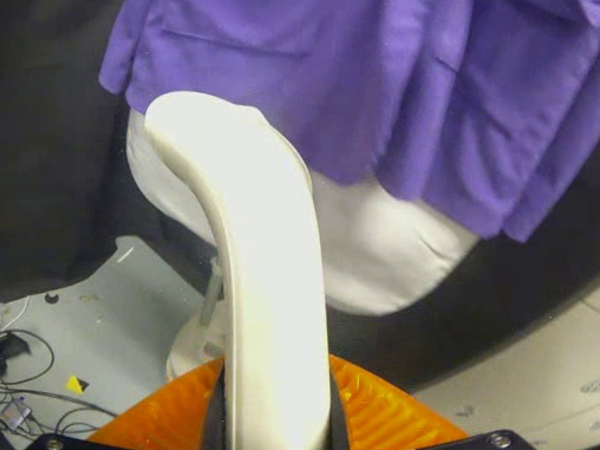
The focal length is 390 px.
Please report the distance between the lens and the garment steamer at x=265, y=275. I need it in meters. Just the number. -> 0.118
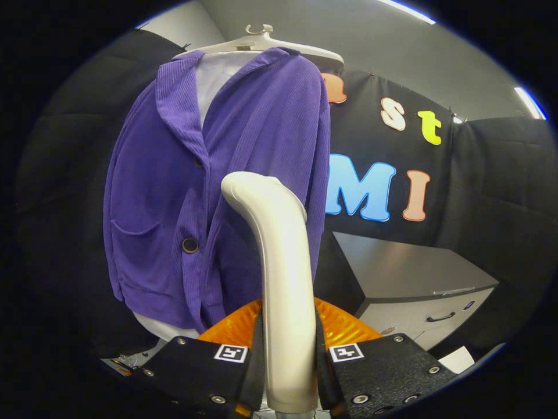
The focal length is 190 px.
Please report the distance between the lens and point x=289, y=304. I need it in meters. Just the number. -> 0.097
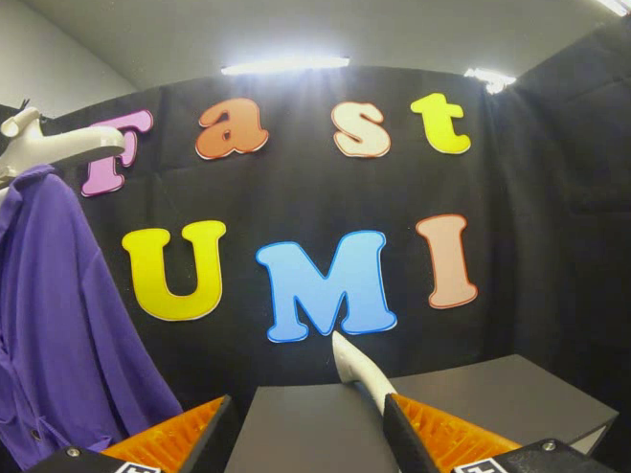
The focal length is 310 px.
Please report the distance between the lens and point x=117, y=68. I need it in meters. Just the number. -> 2.098
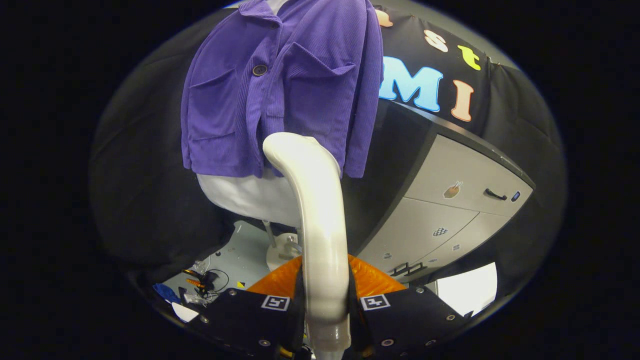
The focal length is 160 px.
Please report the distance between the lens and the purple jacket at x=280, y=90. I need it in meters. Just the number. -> 0.177
